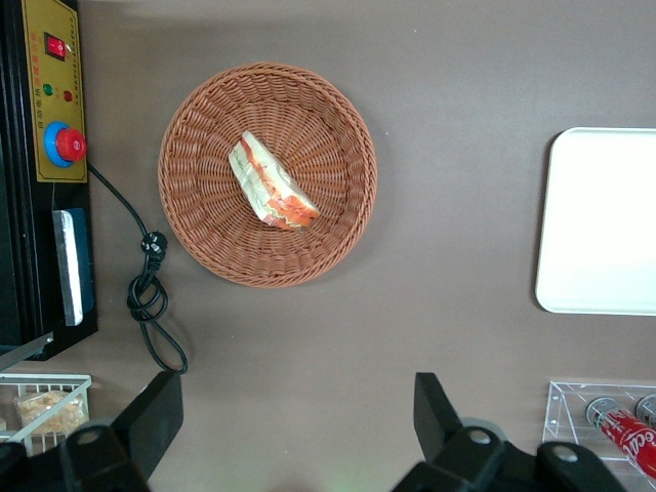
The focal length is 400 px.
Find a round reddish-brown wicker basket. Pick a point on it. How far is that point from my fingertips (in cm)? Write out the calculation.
Where the fingertips would meet: at (301, 378), depth: about 16.3 cm
Round reddish-brown wicker basket: at (204, 236), depth: about 56.6 cm
Ahead = object depth - fingertip depth = 56.6 - 16.3 = 40.3 cm
Right of the fingertips: about -16.8 cm
Down from the fingertips: about -7.4 cm
Total distance = sqrt(ahead^2 + right^2 + down^2) = sqrt(40.3^2 + (-16.8)^2 + (-7.4)^2) = 44.3 cm
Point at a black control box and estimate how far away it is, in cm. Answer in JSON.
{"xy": [51, 154], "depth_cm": 48.7}
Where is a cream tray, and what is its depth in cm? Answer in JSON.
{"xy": [605, 220], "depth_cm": 56.9}
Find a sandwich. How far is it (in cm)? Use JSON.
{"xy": [273, 185], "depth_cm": 46.5}
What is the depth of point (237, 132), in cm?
55.8
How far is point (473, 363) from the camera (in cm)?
61.0
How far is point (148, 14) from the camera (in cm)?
54.6
